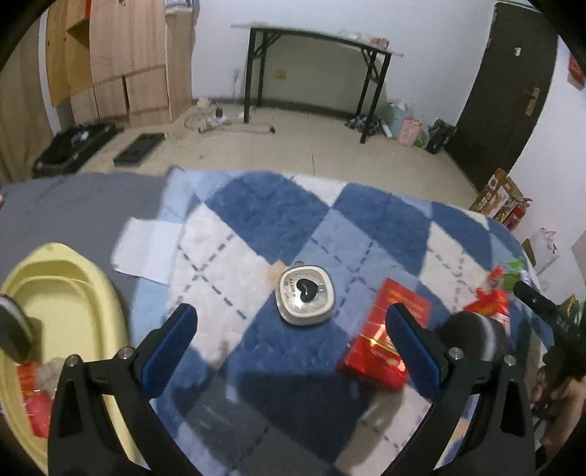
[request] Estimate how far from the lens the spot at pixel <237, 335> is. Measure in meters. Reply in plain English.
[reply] The camera sees the spot at pixel <237, 335> at a depth of 0.169 m.
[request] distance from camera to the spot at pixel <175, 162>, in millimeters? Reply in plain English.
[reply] The spot at pixel <175, 162> has a depth from the camera of 1039 mm.
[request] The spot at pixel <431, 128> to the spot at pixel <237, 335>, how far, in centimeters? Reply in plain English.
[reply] The direct distance between the spot at pixel <431, 128> and the spot at pixel <237, 335> works out to 224.5 cm.
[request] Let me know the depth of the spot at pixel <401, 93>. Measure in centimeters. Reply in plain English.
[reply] The range from the camera to the spot at pixel <401, 93> is 147.8 cm.
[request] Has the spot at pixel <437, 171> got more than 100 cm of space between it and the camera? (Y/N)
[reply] Y
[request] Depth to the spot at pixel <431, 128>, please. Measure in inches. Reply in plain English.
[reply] In this image, the depth of the spot at pixel <431, 128> is roughly 62.6 in.
